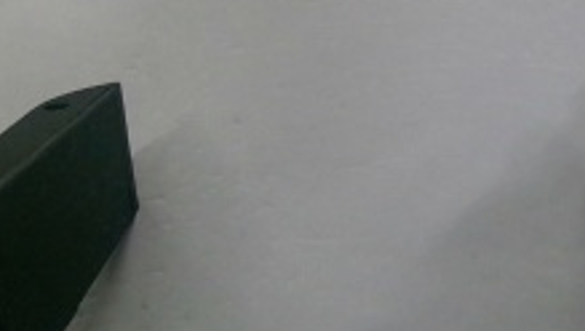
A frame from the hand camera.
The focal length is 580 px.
Give the 3D distance separating the spot at (452, 180) and the spot at (223, 292). [cm] Format: JSON
Answer:
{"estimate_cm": 4.4}
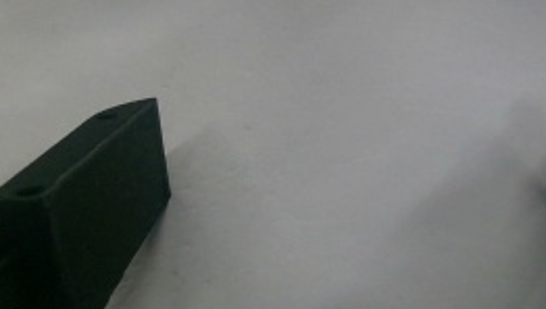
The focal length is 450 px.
Give the 3D distance separating the spot at (282, 19) and the spot at (128, 143). [cm] Format: JSON
Answer:
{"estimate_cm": 5.9}
